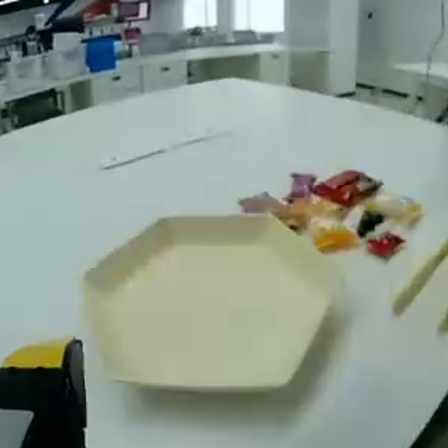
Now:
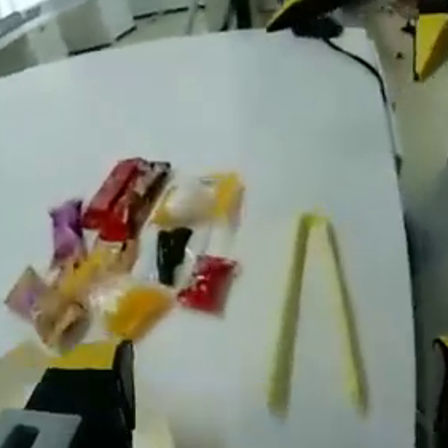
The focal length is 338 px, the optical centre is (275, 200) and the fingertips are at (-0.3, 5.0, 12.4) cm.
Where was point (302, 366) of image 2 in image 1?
[418, 301]
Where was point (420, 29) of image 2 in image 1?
out of view
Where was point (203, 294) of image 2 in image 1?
[381, 247]
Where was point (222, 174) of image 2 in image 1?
[413, 202]
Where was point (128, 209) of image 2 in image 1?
[349, 193]
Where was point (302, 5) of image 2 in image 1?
out of view
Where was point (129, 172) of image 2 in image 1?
[354, 177]
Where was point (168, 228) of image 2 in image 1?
[371, 212]
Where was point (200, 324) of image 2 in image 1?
[371, 260]
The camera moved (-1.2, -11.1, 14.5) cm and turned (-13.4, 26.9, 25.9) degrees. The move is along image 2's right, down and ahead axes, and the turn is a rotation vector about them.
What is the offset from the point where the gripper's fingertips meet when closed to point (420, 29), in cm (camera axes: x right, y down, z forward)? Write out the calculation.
Match in image 1: out of view, so can't triangulate
Depth ≈ 17.4 cm
Right of the camera ≈ 8.8 cm
Down from the camera ≈ -10.5 cm
From the fingertips = (right, down, depth) - fingertips = (8.8, -10.5, 17.4) - (-0.3, 5.0, 12.4) = (9.1, -15.5, 5.0) cm
Between the fingers? no
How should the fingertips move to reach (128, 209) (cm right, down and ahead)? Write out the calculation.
Match in image 1: (349, 193)
Lens distortion: large, but it mostly cancels out here
Without the rotation = (349, 193) rotated by (13.4, -26.9, -25.9) degrees = (162, 116)
Parallax in y = 116 - 209 = -93 px
Pixels from centre = 116 - 200 = -84 px
Depth = (focal length · move down - pixels from centre · move ahead) / parallax = (338 · (-11.1) - (-84) · 14.5) / (-93) = (-3751.8 - (-1218)) / (-93) = -2533.8 / (-93) = 27.2 cm
Right of the camera ≈ -12.8 cm
Down from the camera ≈ 0.8 cm
From the fingertips = (right, down, depth) - fingertips = (-12.8, 0.8, 27.2) - (-0.3, 5.0, 12.4) = (-12.5, -4.2, 14.8) cm
Between the fingers? no
